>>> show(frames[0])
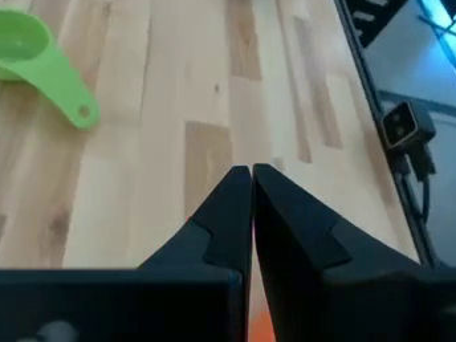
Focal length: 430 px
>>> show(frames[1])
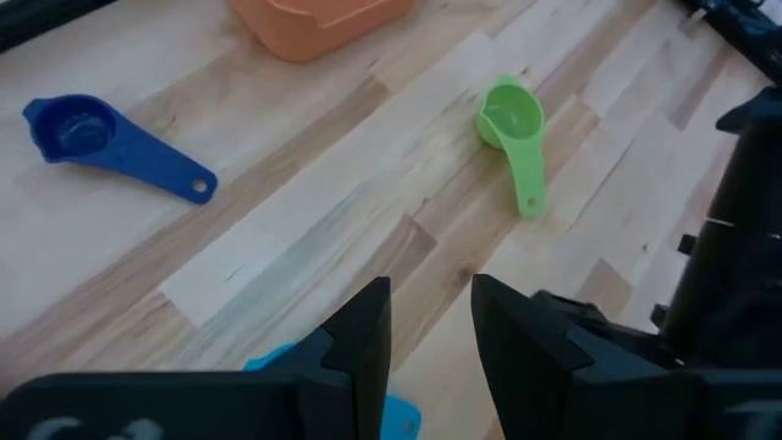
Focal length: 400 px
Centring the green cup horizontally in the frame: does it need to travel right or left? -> left
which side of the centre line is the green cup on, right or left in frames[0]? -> left
